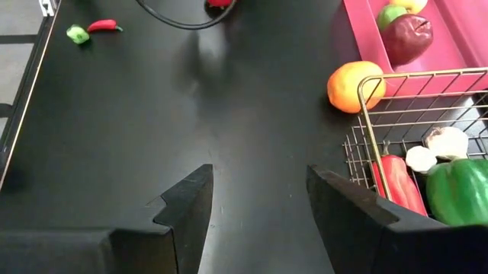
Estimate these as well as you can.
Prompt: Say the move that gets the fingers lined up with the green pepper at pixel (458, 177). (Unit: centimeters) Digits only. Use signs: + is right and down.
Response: (23, 9)

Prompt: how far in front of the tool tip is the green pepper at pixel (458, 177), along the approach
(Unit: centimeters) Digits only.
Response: 15

